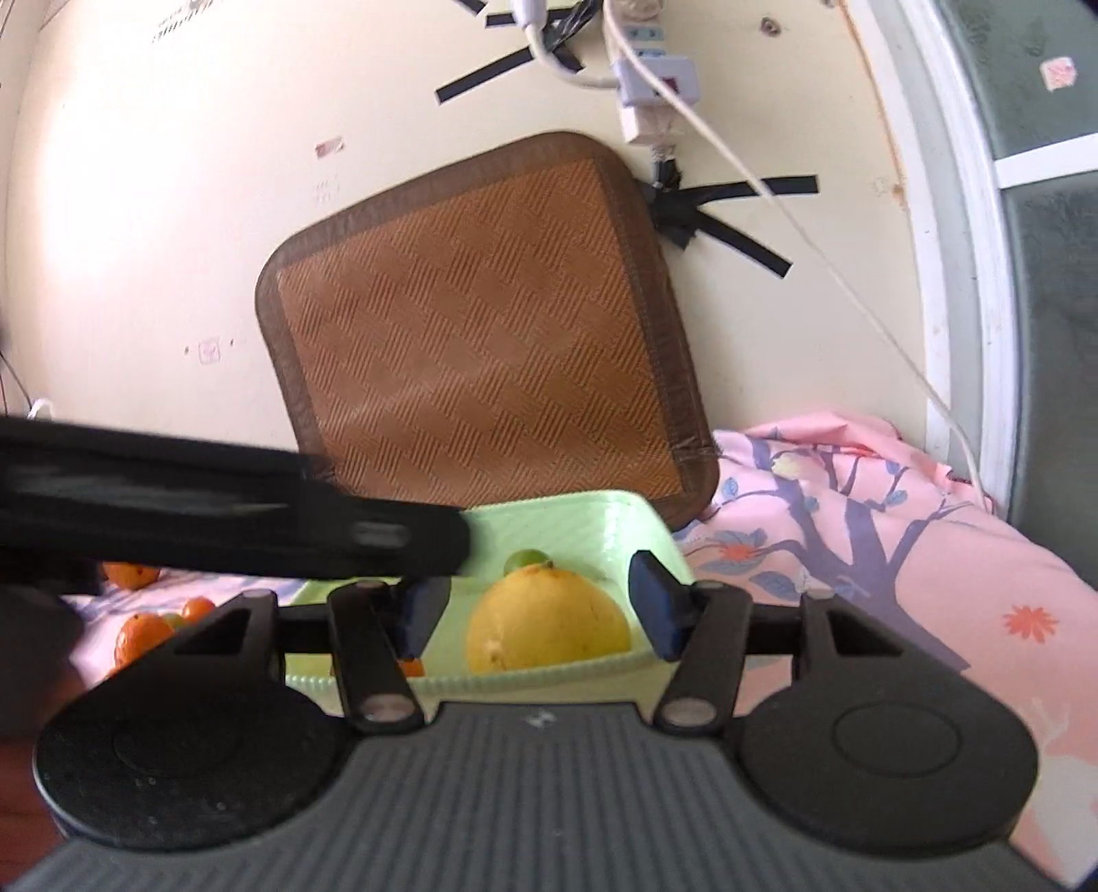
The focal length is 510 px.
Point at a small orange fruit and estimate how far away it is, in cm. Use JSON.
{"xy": [131, 577], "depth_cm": 35.5}
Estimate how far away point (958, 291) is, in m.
0.336
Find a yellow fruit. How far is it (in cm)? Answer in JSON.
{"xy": [543, 615], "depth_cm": 17.3}
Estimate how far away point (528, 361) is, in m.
0.428
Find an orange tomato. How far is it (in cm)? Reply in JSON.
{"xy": [143, 633], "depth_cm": 19.5}
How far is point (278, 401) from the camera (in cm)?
49.7
